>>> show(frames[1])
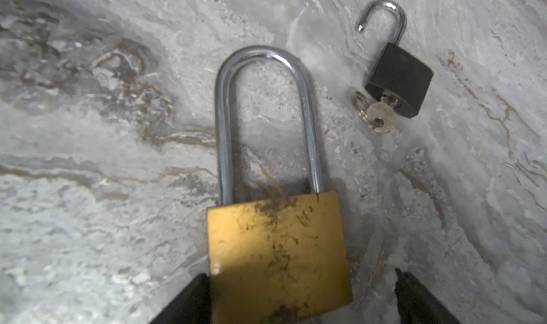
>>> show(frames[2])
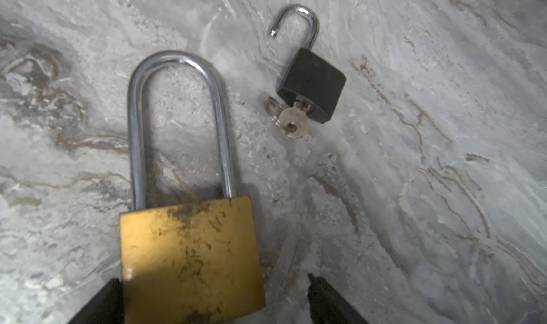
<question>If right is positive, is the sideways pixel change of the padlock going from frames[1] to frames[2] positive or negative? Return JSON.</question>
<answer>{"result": "negative"}</answer>
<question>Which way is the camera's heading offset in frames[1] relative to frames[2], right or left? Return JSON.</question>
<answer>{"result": "left"}</answer>
